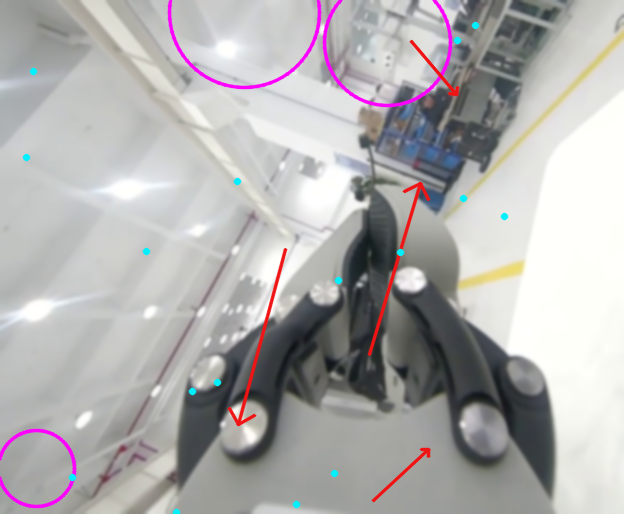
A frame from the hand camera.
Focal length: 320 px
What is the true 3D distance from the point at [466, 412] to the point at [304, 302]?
roughly 0.05 m
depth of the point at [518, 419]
roughly 0.06 m
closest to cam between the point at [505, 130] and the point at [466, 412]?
the point at [466, 412]
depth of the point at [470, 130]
roughly 3.42 m
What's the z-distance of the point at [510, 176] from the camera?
roughly 2.59 m
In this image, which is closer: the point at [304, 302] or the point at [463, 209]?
the point at [304, 302]
